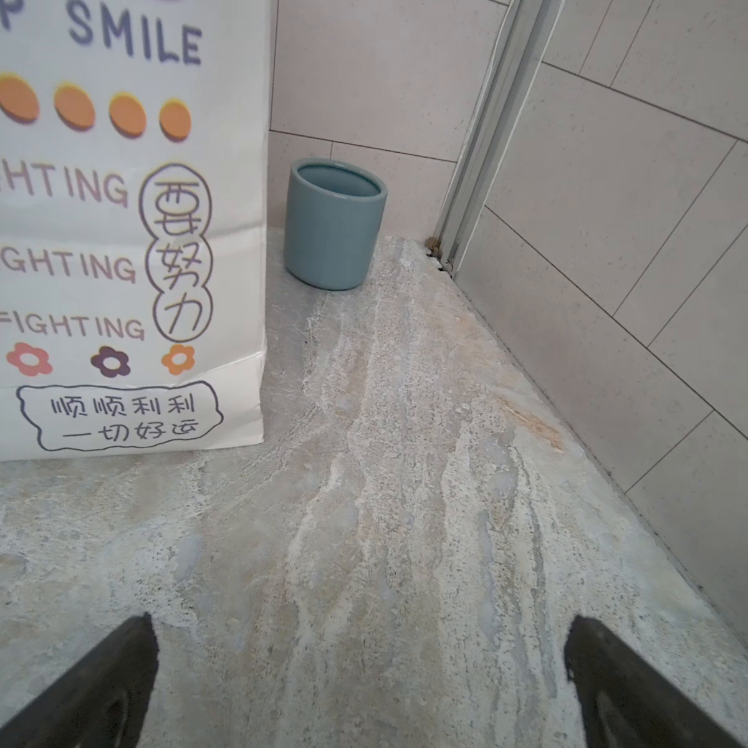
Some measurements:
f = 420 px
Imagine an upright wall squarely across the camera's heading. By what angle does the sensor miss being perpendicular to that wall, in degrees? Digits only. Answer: 52
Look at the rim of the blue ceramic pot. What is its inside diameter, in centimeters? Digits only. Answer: 7
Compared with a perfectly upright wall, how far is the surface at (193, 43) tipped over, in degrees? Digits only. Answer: 1
